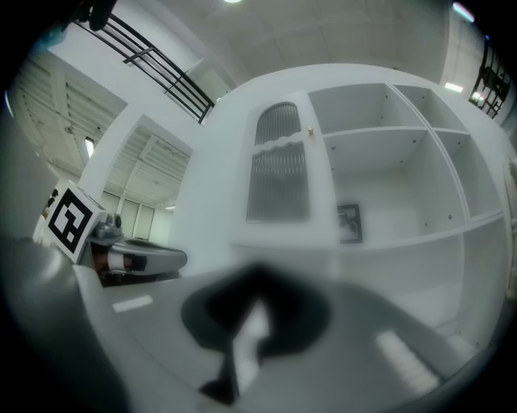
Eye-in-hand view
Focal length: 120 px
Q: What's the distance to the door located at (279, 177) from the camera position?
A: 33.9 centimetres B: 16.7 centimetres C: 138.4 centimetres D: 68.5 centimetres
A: A
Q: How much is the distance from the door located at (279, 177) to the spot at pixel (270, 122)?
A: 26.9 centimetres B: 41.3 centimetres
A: A
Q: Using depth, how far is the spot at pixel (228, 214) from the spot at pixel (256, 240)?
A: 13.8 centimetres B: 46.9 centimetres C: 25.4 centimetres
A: B
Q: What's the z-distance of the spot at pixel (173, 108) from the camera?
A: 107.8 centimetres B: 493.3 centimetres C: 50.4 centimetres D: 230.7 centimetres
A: A
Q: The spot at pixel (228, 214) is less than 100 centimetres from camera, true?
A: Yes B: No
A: A
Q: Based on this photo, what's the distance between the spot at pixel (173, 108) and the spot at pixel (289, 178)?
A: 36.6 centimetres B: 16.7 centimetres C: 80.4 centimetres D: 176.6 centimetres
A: D
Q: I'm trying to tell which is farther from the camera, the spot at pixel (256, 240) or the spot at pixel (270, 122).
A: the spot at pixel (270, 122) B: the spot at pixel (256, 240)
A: A
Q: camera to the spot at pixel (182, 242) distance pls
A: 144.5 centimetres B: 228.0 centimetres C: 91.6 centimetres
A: C
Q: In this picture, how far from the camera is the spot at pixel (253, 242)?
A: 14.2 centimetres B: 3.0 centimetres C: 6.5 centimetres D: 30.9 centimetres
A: D
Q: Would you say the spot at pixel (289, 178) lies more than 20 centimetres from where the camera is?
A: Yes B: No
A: A
